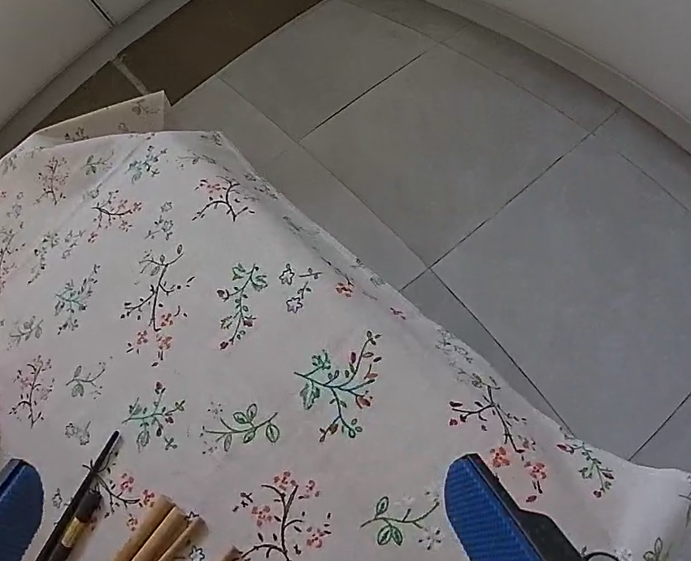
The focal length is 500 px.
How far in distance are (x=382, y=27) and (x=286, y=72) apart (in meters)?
0.191

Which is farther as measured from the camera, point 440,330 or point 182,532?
point 440,330

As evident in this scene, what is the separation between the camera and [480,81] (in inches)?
26.66

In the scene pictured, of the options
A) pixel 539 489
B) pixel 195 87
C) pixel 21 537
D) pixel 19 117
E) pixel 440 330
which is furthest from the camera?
pixel 19 117

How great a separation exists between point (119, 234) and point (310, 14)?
746 mm

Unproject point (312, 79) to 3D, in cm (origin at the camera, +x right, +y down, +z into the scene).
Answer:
(-4.3, -33.4, 78.6)

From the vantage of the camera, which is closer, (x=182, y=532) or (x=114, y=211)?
(x=182, y=532)

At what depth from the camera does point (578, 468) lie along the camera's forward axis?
0.219 meters

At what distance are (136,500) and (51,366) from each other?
5.13 inches

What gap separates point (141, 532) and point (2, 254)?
0.318 metres

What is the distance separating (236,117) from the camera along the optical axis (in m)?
0.798

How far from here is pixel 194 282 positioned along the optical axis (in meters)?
0.302

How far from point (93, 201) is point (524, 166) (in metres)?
0.488

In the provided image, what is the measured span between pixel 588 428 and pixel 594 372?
0.055m

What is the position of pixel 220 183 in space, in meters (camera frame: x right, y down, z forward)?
(-0.085, -0.069, 0.340)

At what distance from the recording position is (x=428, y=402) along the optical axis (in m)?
0.226

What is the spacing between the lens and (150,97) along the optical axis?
55.0cm

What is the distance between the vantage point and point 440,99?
0.682 m

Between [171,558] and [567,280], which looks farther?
[567,280]

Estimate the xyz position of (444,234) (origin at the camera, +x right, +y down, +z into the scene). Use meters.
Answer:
(0.116, -0.054, 0.578)

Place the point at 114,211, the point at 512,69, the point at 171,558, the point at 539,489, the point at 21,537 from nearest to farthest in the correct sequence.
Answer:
1. the point at 21,537
2. the point at 539,489
3. the point at 171,558
4. the point at 114,211
5. the point at 512,69

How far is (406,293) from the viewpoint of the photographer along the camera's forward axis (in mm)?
558

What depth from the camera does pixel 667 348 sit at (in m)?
0.440
